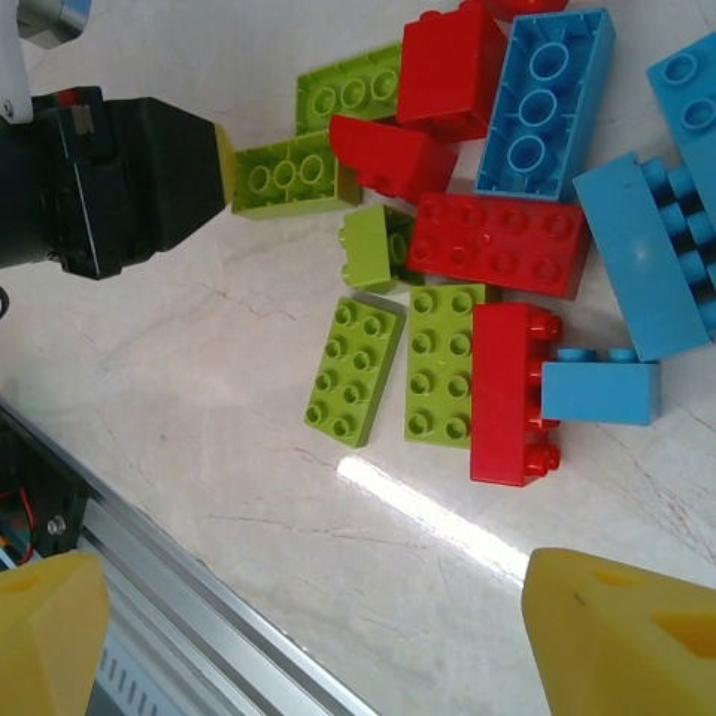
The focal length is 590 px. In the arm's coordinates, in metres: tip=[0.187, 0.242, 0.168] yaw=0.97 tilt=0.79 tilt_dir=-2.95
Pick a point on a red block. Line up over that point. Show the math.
Red block: pixel (495, 248)
Going straight down, the gripper lands at: (537, 479)
Error right in the image: about -0.014 m
Error up in the image: about 0.084 m
Image right, in the arm's axes = (cos(yaw), sin(yaw)) = (cos(0.97), sin(0.97)) = (0.565, 0.825)
Image up, in the arm's axes = (-sin(yaw), cos(yaw)) = (-0.825, 0.565)
Move = error right * image right + error up * image up = -0.014 * (0.565, 0.825) + 0.084 * (-0.825, 0.565) = (-0.077, 0.036) m
Target = tip + move = (0.187, 0.242) + (-0.077, 0.036) = (0.110, 0.278) m
Distance to move = sqrt((-0.077)^2 + 0.036^2) = 0.085 m
Already lined up (within 0.02 m)? 0.085 >= 0.02, so no
